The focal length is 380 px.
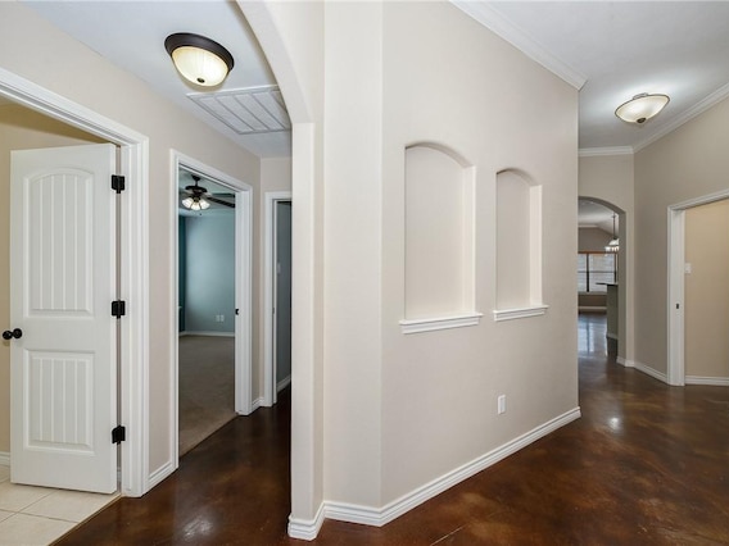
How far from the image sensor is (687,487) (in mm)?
2445

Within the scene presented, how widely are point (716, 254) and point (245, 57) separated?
5274 millimetres

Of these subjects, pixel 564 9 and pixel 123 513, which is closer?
pixel 123 513

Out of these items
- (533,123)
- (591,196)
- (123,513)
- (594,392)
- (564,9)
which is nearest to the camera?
(123,513)

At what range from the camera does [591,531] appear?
6.62 ft

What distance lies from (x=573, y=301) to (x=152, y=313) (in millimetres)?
3313

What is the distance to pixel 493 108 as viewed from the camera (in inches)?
105

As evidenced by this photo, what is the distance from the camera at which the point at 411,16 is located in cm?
214

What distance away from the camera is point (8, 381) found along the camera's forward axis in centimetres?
242

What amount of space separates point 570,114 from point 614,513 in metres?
2.98

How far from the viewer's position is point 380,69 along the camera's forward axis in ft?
6.51

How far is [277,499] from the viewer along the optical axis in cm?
224

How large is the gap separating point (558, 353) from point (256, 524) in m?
2.61

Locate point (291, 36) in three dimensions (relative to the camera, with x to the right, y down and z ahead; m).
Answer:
(-0.32, -1.03, 1.66)

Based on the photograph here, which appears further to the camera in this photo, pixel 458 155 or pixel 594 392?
pixel 594 392

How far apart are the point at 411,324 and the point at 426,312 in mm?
242

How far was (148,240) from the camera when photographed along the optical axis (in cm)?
230

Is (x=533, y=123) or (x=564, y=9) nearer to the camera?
(x=564, y=9)

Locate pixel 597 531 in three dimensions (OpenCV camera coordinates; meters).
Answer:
(1.18, 1.32, 2.02)

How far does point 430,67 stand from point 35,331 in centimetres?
283

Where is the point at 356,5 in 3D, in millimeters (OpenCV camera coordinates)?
(-48, -1402, 2010)

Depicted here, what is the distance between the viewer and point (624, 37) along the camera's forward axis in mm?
2893

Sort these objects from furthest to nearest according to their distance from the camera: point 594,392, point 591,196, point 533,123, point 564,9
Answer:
point 591,196 → point 594,392 → point 533,123 → point 564,9
